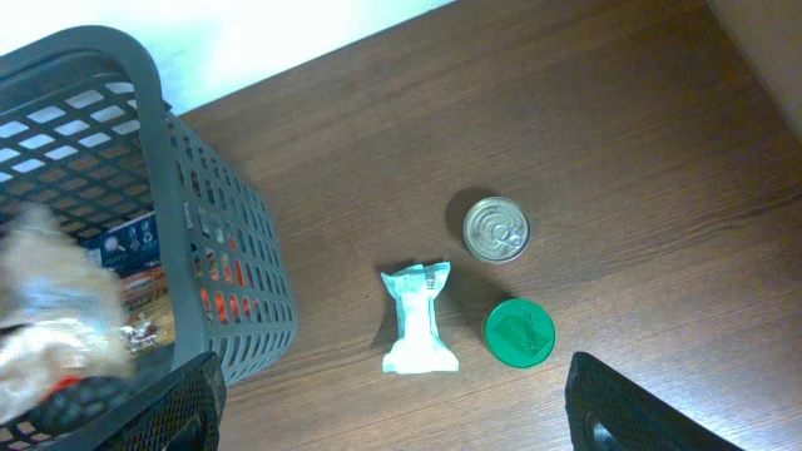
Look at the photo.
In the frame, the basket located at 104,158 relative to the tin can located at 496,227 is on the left.
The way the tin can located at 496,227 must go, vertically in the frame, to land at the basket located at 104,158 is up.
